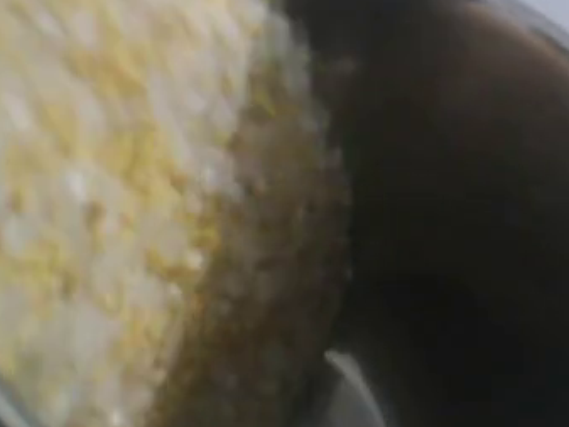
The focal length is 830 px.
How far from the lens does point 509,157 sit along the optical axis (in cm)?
10.7

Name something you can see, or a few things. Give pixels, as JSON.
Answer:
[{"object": "cup", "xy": [546, 243]}]

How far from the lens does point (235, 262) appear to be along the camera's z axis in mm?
103

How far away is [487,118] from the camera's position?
0.11m

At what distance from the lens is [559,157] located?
0.332ft

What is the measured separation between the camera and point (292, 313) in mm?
104

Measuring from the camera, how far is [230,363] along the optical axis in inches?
3.64

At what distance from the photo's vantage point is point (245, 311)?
3.96 inches

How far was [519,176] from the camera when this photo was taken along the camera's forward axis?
0.349 feet
